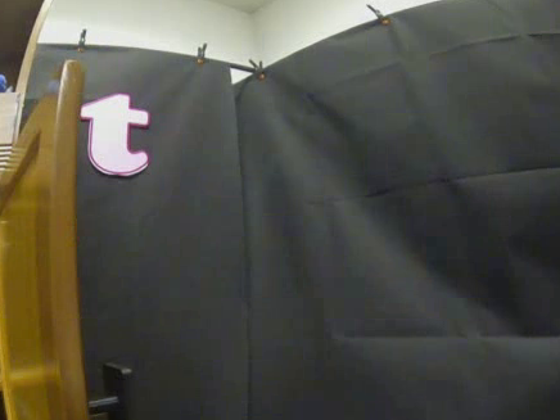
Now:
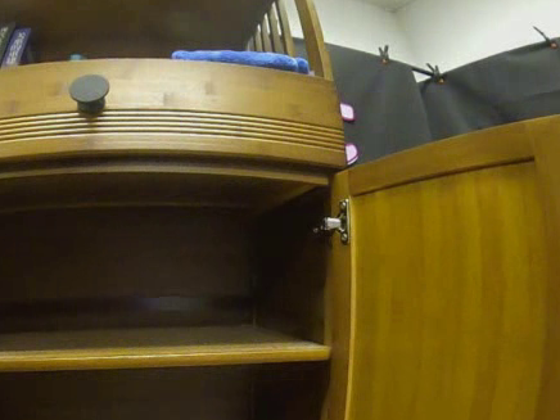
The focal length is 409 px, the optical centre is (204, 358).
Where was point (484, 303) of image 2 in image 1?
[28, 328]
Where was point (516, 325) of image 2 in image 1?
[38, 354]
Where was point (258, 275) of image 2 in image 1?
hidden
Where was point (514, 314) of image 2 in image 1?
[36, 339]
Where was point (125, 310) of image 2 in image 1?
out of view
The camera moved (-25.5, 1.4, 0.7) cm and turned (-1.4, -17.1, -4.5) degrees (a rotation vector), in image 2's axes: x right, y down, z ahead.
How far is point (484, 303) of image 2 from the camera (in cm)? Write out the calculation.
In image 1: (28, 328)
Lens distortion: too large to triangulate
Estimated depth ≈ 26.6 cm
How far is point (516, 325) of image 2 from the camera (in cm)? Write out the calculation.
In image 1: (38, 354)
Lens distortion: too large to triangulate
Estimated depth ≈ 23.7 cm
